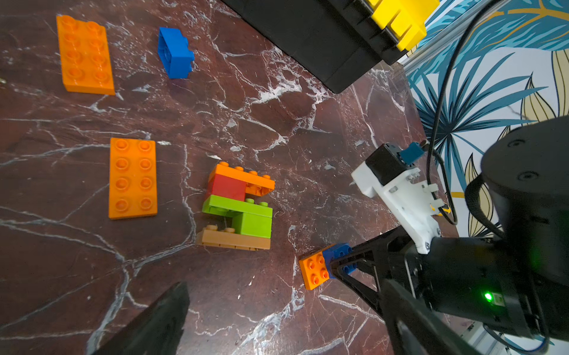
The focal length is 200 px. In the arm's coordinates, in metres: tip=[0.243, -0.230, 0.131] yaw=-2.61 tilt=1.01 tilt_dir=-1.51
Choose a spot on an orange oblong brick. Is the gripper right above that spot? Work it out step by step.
Orange oblong brick: at (259, 184)
Where the gripper would land: (209, 277)
Error right in the image ≈ 0.031 m
Error up in the image ≈ 0.083 m
Image right, in the arm's axes = (cos(yaw), sin(yaw)) = (cos(-2.61), sin(-2.61)) = (-0.862, -0.507)
Image up, in the arm's axes = (-sin(yaw), cos(yaw)) = (0.507, -0.862)
Move = error right × image right + error up × image up = 0.031 × (-0.862, -0.507) + 0.083 × (0.507, -0.862) = (0.015, -0.087) m
Target = tip + move = (0.243, -0.230) + (0.015, -0.087) = (0.258, -0.317) m
Length of the move = √(0.015² + (-0.087)²) = 0.088 m
Lined up (within 0.02 m)? 0.088 ≥ 0.02, so no
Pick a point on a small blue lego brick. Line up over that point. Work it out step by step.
Small blue lego brick: at (176, 57)
Where the gripper would land: (209, 277)
Error right in the image ≈ -0.066 m
Error up in the image ≈ 0.192 m
Image right, in the arm's axes = (cos(yaw), sin(yaw)) = (cos(-2.61), sin(-2.61)) = (-0.862, -0.507)
Image up, in the arm's axes = (-sin(yaw), cos(yaw)) = (0.507, -0.862)
Move = error right × image right + error up × image up = -0.066 × (-0.862, -0.507) + 0.192 × (0.507, -0.862) = (0.154, -0.132) m
Target = tip + move = (0.243, -0.230) + (0.154, -0.132) = (0.397, -0.362) m
Length of the move = √(0.154² + (-0.132)²) = 0.203 m
Lined up to begin with (within 0.02 m)? 0.203 ≥ 0.02, so no
